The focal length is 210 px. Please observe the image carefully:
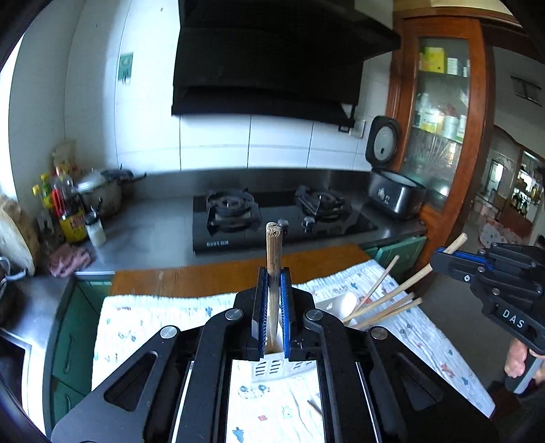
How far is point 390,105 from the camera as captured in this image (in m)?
1.044

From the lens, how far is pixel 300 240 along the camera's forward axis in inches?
28.70

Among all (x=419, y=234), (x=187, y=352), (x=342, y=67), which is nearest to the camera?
(x=187, y=352)

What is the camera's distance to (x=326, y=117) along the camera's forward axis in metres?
0.952

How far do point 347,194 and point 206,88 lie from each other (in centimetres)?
93.3

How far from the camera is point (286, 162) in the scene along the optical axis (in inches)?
42.44

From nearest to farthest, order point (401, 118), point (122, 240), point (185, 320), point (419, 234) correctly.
point (185, 320), point (122, 240), point (419, 234), point (401, 118)

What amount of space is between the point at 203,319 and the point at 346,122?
108.9 centimetres

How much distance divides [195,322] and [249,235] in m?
0.385

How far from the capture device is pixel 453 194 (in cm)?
77.0

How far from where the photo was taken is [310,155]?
110.3 centimetres

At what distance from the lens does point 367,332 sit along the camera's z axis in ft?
0.216

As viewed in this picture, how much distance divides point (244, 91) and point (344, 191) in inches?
31.73

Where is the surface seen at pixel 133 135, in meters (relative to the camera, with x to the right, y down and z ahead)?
(-0.648, -0.389, 0.742)

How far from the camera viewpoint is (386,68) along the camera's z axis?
3.056ft

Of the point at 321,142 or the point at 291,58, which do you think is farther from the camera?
the point at 321,142

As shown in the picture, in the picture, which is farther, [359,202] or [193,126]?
[359,202]

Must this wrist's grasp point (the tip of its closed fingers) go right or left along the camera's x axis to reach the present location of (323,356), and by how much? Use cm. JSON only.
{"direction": "right", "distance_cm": 1.7}

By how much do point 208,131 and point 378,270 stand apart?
89.0 cm

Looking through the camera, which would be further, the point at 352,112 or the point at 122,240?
the point at 352,112

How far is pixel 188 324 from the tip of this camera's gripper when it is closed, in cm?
35.8

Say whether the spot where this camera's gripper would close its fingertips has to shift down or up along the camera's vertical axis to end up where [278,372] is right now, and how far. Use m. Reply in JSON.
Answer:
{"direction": "down", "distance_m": 0.212}

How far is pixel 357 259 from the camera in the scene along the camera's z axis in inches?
25.00

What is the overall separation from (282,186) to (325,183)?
0.273 meters

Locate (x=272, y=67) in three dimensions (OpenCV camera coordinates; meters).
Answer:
(-0.011, -0.646, 0.717)

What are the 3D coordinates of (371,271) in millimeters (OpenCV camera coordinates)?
(295, 155, 580)

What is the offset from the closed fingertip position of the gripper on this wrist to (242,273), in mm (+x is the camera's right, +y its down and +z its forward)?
(-85, 107, 412)
